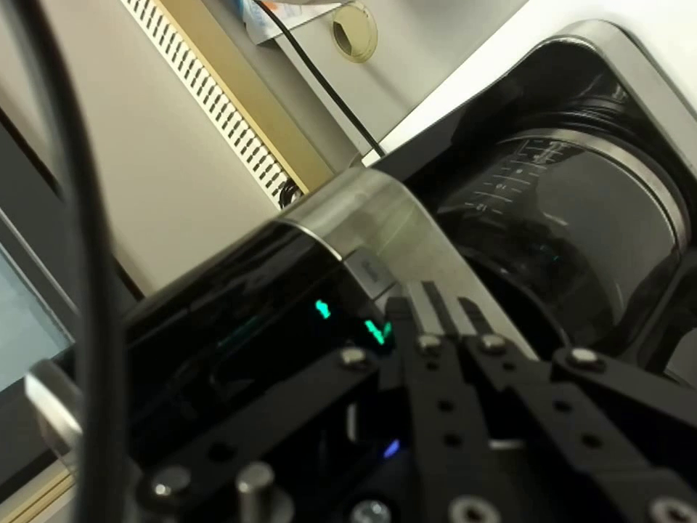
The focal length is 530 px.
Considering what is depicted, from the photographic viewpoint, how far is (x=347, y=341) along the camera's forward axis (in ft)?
0.568

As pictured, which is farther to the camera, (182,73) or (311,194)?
(182,73)

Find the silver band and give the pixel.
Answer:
[390, 216]

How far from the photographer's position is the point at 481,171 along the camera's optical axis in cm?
29.7

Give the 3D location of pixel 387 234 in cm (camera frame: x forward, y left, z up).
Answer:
(18.7, -1.4, 1.0)

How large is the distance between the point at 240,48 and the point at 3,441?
526mm

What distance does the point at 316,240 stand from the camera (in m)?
0.175

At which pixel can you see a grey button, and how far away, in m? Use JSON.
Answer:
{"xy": [369, 274], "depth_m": 0.178}

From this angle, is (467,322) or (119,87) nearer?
(467,322)

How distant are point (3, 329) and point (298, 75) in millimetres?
466

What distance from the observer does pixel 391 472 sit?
90mm

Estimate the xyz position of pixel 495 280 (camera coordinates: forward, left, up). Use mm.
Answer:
(238, -65, -9)

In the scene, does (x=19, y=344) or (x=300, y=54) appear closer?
(x=19, y=344)

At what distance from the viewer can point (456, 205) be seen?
27.5 centimetres

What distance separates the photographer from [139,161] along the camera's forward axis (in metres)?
0.627

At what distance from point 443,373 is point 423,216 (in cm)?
9.3

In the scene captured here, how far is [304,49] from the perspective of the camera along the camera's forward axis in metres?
0.688

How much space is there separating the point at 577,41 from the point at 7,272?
0.548 m

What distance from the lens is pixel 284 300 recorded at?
165 millimetres
